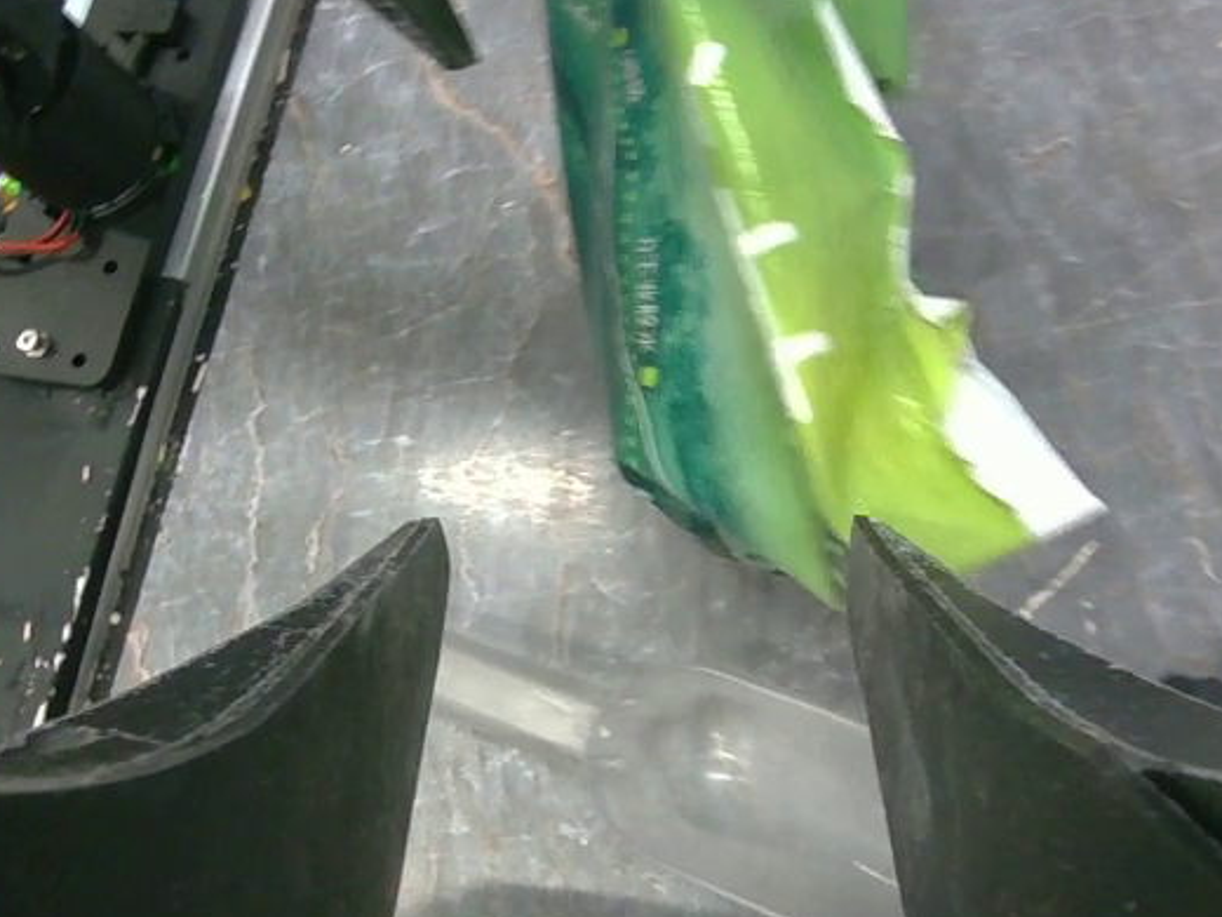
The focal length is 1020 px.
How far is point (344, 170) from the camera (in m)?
0.417
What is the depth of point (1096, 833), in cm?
6.6
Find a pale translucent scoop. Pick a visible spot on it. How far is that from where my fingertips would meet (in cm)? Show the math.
Where the fingertips would meet: pixel (644, 546), depth ≈ 14.9 cm
Pale translucent scoop: pixel (734, 770), depth ≈ 32.6 cm
Forward = object depth − fingertip depth = 32.6 − 14.9 = 17.7 cm
Right of the fingertips ≈ 2.6 cm
Down from the fingertips ≈ 9.3 cm
Distance = √(forward² + right² + down²) = √(17.7² + 2.6² + 9.3²) = 20.2 cm
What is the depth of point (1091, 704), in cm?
8.2
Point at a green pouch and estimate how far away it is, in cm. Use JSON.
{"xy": [811, 405], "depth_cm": 15.8}
